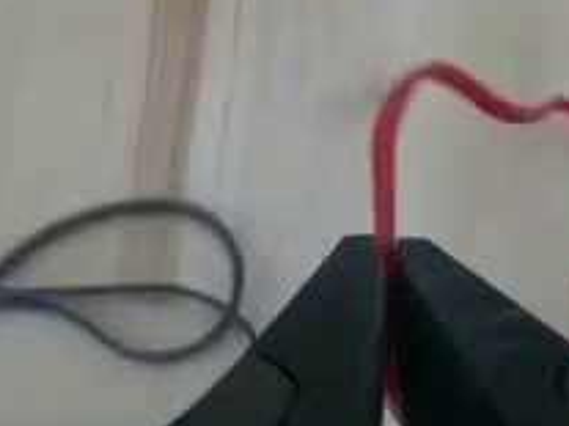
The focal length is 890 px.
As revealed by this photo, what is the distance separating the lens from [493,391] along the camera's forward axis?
0.069 metres

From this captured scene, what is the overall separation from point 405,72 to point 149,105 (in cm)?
5.2

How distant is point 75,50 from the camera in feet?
0.569

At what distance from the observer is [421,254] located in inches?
3.98

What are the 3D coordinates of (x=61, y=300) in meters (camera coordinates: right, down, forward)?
(-0.039, 0.015, 0.161)

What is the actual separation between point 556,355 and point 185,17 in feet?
0.401

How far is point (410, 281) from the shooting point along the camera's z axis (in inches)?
3.63

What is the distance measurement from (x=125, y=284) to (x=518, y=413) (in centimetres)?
10.7

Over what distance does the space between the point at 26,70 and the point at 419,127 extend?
0.078 metres

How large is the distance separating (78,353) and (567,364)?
0.345ft

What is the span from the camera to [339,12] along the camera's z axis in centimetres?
18.1

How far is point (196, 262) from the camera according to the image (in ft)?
0.542

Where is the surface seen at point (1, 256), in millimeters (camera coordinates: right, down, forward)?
(-51, 8, 162)

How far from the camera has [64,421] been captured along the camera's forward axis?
156mm

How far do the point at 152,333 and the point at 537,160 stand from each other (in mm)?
81

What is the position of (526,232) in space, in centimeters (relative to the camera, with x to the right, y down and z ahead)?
(4.7, 0.3, 17.2)

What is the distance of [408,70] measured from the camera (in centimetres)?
17.8

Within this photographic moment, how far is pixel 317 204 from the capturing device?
17.0cm
